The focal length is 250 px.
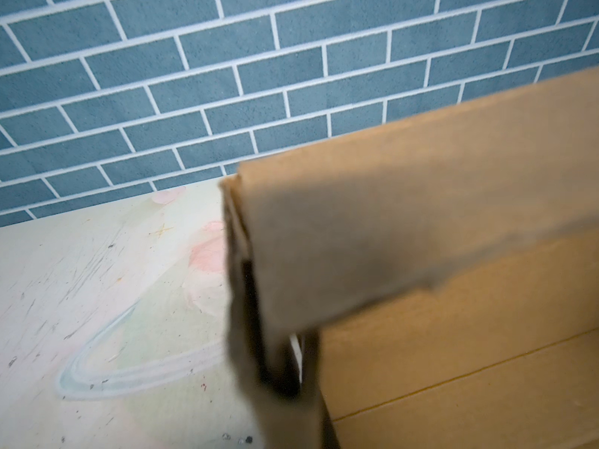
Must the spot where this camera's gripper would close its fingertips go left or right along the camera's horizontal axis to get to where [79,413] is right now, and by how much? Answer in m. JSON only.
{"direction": "left", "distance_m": 0.146}

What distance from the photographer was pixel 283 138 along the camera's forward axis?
0.434 m

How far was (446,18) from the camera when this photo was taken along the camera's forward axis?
1.226ft

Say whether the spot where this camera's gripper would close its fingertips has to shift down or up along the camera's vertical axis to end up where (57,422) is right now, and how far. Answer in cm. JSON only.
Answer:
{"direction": "down", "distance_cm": 6.4}

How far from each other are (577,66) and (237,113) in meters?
0.553

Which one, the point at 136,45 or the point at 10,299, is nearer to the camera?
the point at 10,299

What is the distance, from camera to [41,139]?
1.267 ft

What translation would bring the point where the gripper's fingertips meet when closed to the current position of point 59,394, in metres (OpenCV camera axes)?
(-0.172, 0.056, 0.082)

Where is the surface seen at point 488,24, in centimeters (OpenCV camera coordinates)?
(27.0, -26.5, 38.4)

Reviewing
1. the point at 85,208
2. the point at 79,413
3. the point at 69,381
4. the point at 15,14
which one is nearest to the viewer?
the point at 79,413

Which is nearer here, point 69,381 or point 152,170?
point 69,381

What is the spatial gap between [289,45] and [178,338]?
367mm

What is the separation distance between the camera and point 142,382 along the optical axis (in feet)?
0.552

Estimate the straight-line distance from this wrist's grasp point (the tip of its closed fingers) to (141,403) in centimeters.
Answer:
13.3

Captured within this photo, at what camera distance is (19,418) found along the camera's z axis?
162 mm

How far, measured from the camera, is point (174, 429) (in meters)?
0.141

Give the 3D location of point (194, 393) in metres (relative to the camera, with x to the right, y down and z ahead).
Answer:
(-0.068, 0.103, 0.156)

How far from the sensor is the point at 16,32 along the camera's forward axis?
1.060 feet

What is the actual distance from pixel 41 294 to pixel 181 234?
0.151m

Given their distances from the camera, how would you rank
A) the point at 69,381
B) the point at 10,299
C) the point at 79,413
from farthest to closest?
1. the point at 10,299
2. the point at 69,381
3. the point at 79,413

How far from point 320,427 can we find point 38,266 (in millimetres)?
405

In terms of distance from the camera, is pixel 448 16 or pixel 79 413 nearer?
pixel 79 413

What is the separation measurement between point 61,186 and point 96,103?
0.159m

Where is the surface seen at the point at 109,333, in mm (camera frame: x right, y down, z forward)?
(-161, 86, 206)

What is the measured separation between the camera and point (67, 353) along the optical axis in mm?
198

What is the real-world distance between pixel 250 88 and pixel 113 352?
0.350 metres

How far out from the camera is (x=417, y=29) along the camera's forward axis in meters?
0.376
